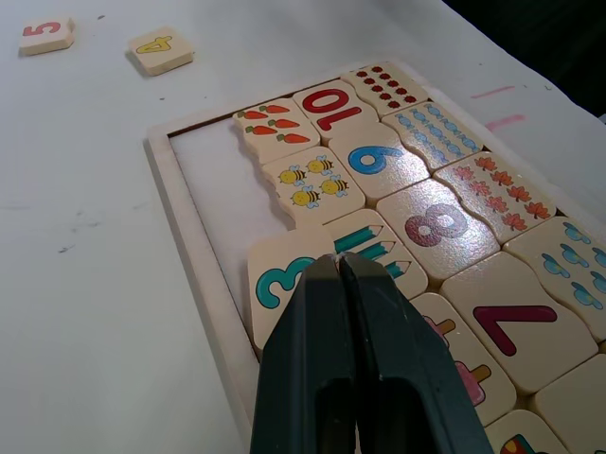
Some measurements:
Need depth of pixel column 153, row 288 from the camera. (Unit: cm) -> 12.2 cm
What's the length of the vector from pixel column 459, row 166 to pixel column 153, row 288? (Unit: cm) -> 12.0 cm
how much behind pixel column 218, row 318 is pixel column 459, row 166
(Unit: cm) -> 3.0 cm
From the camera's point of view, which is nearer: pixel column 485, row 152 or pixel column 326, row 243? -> pixel column 326, row 243
